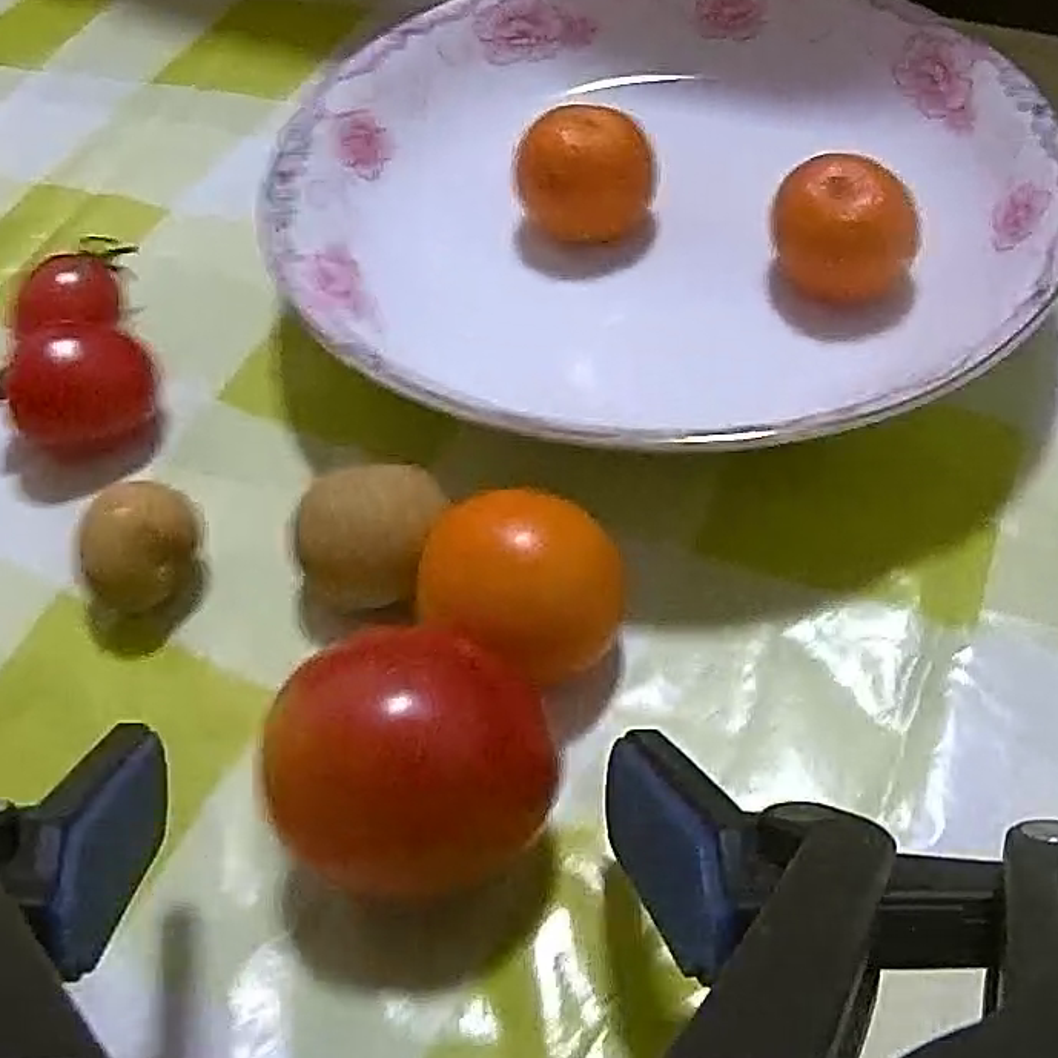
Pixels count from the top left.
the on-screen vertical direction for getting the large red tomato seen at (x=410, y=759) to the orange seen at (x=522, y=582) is up
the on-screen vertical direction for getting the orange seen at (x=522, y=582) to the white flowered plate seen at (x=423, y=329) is up
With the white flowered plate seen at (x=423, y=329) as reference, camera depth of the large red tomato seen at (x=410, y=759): closer.
